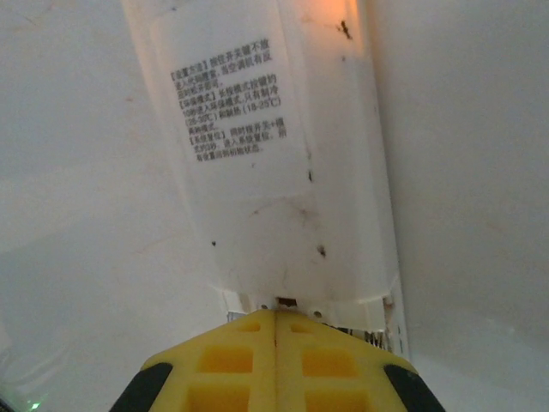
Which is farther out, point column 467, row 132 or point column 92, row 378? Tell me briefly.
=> Point column 92, row 378 is further away.
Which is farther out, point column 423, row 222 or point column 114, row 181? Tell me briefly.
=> Point column 114, row 181 is further away.
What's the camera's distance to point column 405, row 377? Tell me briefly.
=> 0.059 m, roughly.
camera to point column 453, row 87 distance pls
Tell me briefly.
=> It's 0.067 m away.
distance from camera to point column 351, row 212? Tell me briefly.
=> I'd say 0.067 m.
